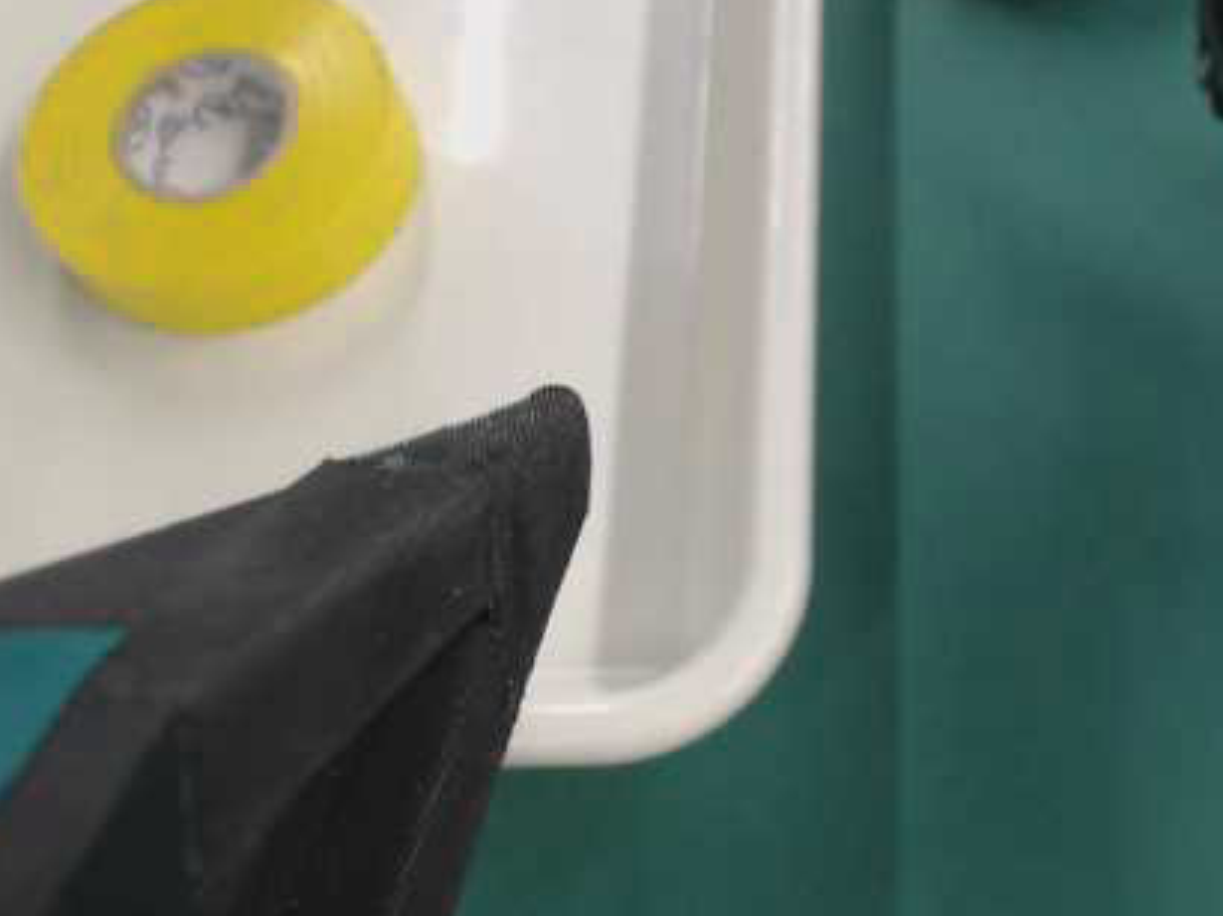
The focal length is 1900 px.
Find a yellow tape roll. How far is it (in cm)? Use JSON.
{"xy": [219, 168], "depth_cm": 38.7}
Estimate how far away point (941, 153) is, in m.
0.39
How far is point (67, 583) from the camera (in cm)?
11.2
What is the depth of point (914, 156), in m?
0.39
